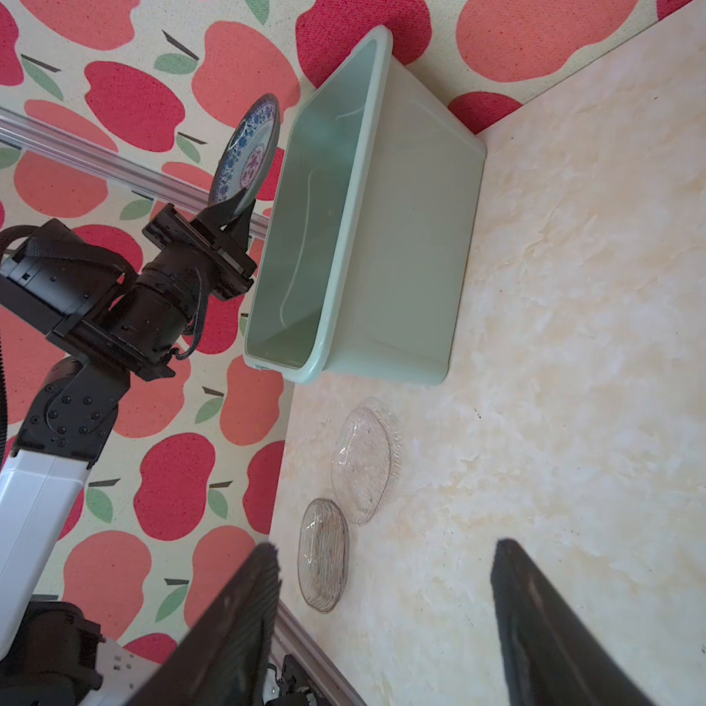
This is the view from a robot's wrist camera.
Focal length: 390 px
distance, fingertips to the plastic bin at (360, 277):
31.7 centimeters.
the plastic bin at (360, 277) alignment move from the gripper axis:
Left by 1.9 centimeters, down by 4.0 centimeters.
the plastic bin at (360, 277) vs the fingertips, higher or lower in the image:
Higher.
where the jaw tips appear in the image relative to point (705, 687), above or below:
Above.
